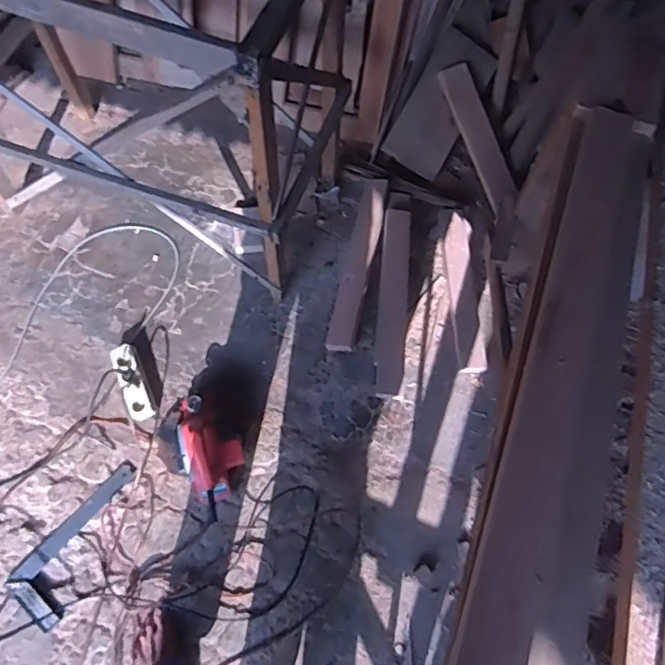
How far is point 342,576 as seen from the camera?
1.255 meters

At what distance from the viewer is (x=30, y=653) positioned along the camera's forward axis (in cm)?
117.6

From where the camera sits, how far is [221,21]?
1.831 metres

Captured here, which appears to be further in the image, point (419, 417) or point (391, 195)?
point (391, 195)

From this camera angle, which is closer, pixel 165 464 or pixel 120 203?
pixel 165 464

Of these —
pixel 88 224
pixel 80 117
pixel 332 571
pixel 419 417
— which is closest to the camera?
pixel 332 571

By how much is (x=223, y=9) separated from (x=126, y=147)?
1.860 ft

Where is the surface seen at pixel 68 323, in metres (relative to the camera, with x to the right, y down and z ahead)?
(-0.727, -0.025, 1.493)

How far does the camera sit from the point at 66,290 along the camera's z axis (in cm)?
153.5

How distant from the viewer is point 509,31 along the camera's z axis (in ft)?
5.500

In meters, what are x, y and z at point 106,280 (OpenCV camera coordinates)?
(-0.642, -0.148, 1.538)

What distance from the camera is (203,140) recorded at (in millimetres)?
1773

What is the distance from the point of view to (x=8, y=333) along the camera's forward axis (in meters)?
1.471

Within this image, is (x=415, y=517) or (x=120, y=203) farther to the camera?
(x=120, y=203)

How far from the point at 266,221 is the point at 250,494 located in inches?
25.68

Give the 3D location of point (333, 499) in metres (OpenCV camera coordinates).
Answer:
(0.003, 0.406, 1.316)

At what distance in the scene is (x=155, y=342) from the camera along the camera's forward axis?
145.5 centimetres

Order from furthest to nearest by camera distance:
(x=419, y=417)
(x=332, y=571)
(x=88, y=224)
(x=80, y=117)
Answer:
(x=80, y=117), (x=88, y=224), (x=419, y=417), (x=332, y=571)

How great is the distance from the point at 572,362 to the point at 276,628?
0.898 m

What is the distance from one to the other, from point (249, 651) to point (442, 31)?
1797mm

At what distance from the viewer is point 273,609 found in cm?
121.9

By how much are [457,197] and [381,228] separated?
27.6 cm

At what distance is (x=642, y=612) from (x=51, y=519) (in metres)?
1.219
